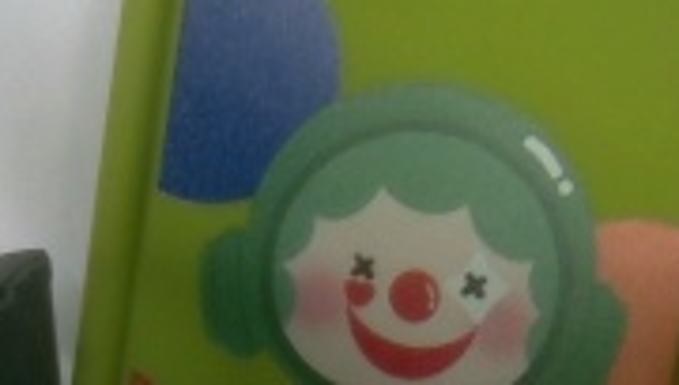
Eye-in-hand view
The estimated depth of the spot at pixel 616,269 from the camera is 9.0 cm.
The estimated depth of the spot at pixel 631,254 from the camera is 9.1 cm.
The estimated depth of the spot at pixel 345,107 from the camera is 8.5 cm.
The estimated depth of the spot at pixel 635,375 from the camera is 8.9 cm.
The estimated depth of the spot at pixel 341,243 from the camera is 8.5 cm.
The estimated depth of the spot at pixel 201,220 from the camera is 8.5 cm.
